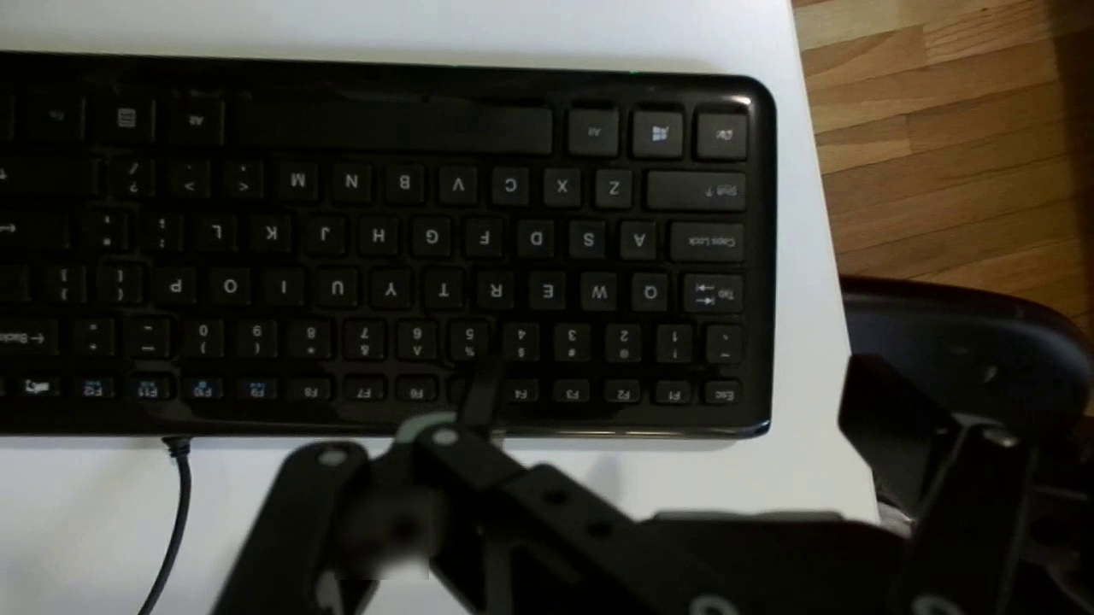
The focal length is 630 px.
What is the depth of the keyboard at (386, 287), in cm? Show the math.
Actual span: about 13.6 cm
Opposite edges: (386, 433), (388, 65)
Span in pixels = sqrt((388 - 386)^2 + (433 - 65)^2) = 368 px
Depth = focal length * actual span / span in pixels = 630 * 13.6 / 368 = 23.3 cm
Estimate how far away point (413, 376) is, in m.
0.232
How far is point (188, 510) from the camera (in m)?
0.252
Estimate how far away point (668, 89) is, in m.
0.232
